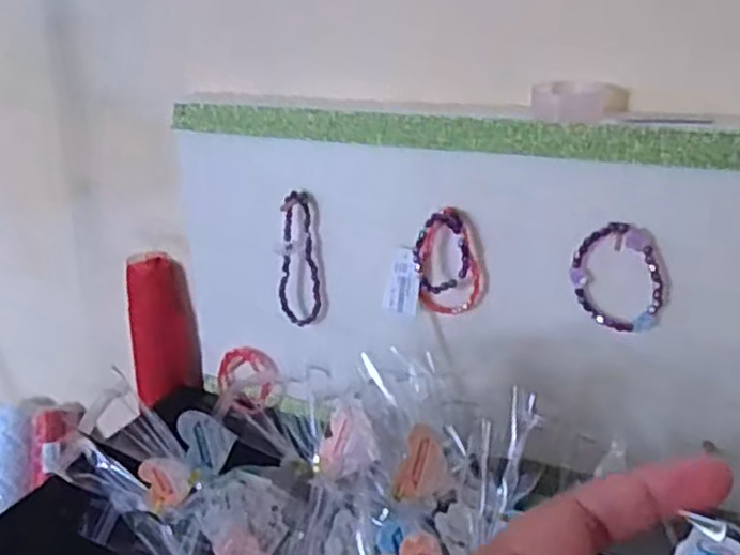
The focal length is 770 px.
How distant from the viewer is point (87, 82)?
2.441 ft

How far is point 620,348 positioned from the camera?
60.3 cm

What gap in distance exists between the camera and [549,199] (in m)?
0.580

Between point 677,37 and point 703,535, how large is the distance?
1.442 ft

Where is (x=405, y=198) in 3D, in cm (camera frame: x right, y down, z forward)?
(2.9, -6.5, 63.4)

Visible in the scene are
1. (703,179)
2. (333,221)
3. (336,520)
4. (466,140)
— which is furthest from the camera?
(333,221)

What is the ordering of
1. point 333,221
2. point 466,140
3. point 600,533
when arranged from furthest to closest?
point 333,221, point 466,140, point 600,533

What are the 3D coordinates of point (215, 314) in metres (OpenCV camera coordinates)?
(-0.157, 0.038, 0.766)

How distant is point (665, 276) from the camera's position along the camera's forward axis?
57.1 centimetres

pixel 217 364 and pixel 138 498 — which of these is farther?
pixel 217 364

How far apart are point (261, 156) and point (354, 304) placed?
0.507 feet

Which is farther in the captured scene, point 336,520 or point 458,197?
point 458,197

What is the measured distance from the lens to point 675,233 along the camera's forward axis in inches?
21.98

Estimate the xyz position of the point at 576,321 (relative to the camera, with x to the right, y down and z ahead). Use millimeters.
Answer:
(156, 33, 601)

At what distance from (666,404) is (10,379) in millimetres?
843

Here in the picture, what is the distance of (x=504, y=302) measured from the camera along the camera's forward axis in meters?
0.622

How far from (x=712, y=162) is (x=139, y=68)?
53.4 centimetres

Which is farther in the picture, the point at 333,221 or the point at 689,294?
the point at 333,221

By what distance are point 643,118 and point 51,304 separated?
733 millimetres

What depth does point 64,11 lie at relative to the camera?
0.722 meters

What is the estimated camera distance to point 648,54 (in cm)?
56.2

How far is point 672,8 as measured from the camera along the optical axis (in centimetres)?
55.2

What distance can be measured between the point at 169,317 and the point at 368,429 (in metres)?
0.376
